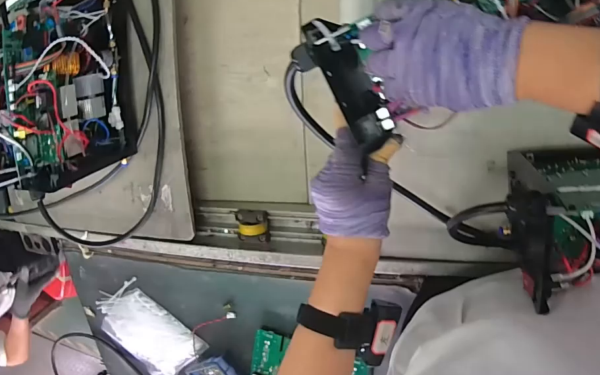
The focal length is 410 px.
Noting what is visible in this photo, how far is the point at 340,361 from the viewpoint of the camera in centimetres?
36.0

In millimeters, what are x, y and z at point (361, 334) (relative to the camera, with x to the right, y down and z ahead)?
(58, 146, 381)

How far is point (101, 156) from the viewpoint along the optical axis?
61.9 centimetres

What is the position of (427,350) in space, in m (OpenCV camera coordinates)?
(0.116, 0.153, 0.344)

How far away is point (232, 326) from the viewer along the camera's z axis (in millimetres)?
725

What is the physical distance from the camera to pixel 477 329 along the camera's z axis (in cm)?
32.3

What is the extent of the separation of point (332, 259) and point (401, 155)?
0.212m

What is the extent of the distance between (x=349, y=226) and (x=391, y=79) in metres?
0.140

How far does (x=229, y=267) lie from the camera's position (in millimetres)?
680

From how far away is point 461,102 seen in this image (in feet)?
0.877

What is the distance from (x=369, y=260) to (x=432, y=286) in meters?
0.227

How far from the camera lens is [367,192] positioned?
365mm

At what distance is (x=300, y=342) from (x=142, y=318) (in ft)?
1.814

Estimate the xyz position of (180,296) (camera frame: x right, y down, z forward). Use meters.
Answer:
(-0.235, 0.204, 0.739)

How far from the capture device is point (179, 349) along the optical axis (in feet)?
2.599

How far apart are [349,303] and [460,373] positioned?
129 millimetres

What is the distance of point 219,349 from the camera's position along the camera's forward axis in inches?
29.49

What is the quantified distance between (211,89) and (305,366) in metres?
0.511
